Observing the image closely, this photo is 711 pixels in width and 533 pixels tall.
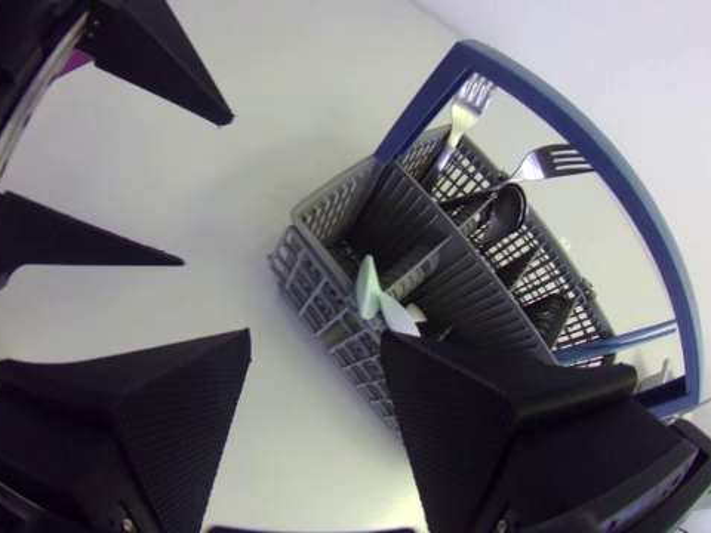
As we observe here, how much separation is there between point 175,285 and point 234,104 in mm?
212

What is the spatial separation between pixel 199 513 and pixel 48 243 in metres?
0.092

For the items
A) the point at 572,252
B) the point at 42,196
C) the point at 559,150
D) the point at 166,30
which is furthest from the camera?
the point at 572,252

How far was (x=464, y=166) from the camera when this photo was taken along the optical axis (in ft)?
0.762

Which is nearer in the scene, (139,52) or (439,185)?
(139,52)

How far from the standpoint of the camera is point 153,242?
0.799 feet

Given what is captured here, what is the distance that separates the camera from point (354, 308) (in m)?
0.153

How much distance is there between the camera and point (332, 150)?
13.17 inches

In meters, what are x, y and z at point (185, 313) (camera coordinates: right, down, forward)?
(-0.129, 0.037, 0.233)

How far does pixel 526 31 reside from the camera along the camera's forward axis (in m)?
0.470

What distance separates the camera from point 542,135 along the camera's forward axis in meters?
0.496

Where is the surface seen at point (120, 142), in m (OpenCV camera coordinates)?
(-0.237, -0.125, 0.265)

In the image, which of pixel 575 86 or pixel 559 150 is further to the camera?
pixel 575 86

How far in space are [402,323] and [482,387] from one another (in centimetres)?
8.7

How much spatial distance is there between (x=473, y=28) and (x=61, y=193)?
758 millimetres

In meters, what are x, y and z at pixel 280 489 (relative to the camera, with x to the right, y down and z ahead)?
(-0.050, 0.167, 0.206)

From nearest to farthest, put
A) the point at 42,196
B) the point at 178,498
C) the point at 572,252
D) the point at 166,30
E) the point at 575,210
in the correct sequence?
the point at 178,498 → the point at 166,30 → the point at 42,196 → the point at 572,252 → the point at 575,210

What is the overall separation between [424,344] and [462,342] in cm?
14.6

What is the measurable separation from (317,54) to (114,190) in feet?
1.060

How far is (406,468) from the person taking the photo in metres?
0.238

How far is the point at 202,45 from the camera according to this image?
13.75 inches

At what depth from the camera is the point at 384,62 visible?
1.419 feet
